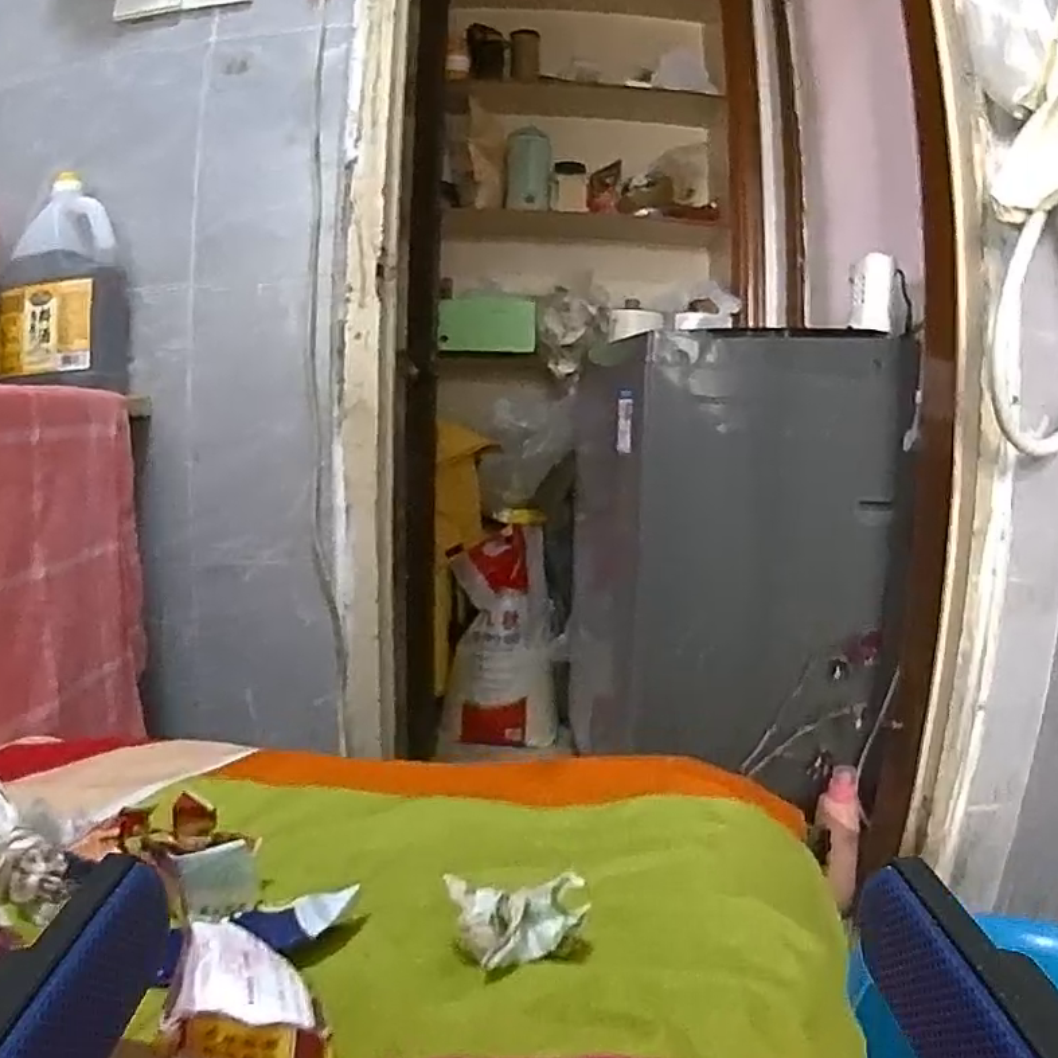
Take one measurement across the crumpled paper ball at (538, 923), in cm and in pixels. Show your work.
Physical span ≈ 4.7 cm
Opposite edges: (455, 925), (586, 922)
Apparent span = √((586 − 455)² + (925 − 922)²) = 131 px
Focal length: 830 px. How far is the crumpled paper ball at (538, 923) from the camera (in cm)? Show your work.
Distance from the camera = focal length × physical span / apparent span = 830 × 4.7 / 131 = 29.8 cm
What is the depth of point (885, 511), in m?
1.215
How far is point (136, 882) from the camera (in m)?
0.100
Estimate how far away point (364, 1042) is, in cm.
24.6
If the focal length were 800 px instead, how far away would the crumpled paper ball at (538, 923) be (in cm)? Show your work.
Distance from the camera = focal length × physical span / apparent span = 800 × 4.7 / 131 = 28.7 cm
